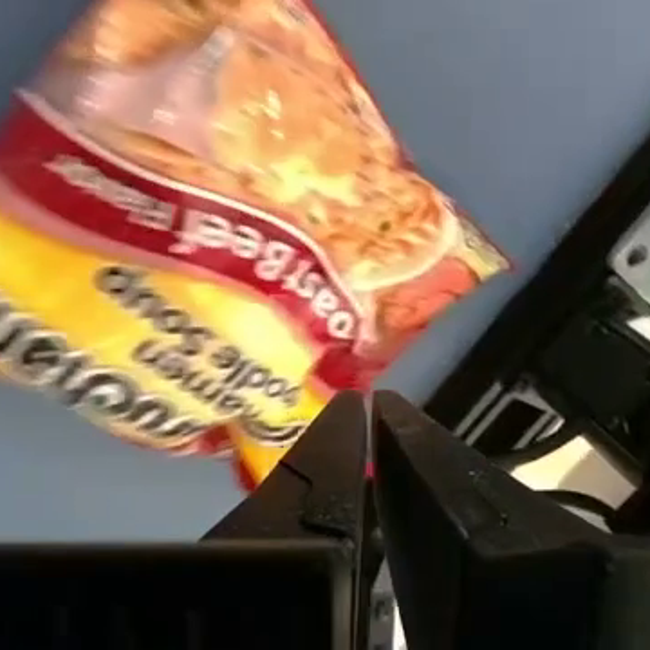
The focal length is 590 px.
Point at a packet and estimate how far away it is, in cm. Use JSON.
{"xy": [188, 251], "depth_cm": 12.4}
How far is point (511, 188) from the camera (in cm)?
21.1
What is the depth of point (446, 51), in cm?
17.3
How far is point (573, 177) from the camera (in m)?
0.218
